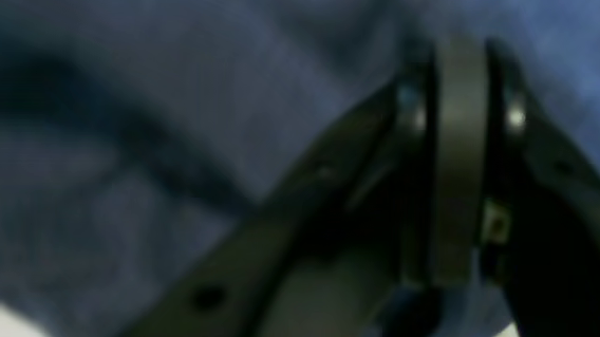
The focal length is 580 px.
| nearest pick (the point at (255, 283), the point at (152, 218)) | point at (255, 283) |
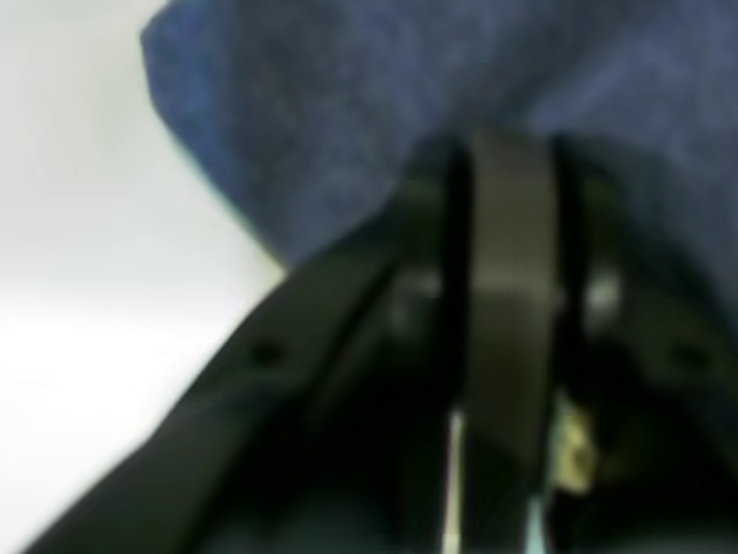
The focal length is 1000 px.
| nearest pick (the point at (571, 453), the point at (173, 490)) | point at (173, 490) |
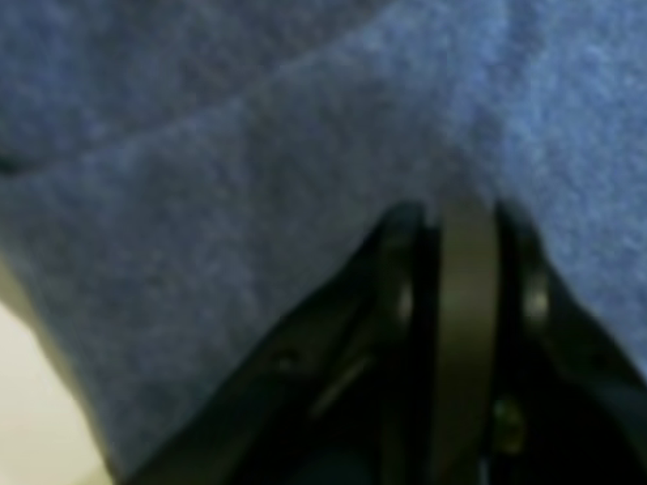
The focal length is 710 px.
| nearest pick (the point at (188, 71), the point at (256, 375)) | point at (256, 375) |
